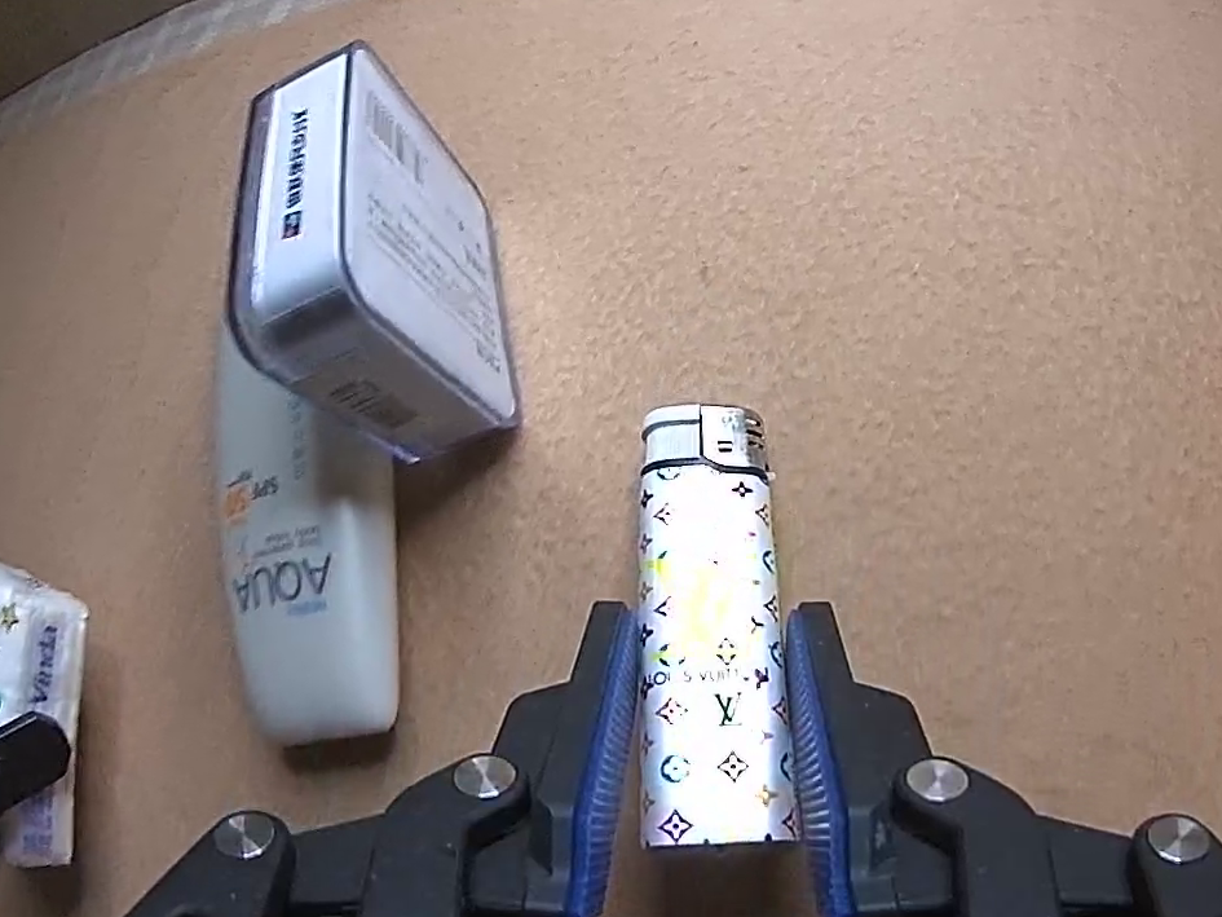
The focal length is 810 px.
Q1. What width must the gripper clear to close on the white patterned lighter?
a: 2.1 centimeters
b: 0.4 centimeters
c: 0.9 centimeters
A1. a

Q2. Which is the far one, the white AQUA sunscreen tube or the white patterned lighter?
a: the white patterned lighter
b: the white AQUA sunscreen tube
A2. b

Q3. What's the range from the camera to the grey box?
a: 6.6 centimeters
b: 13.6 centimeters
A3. b

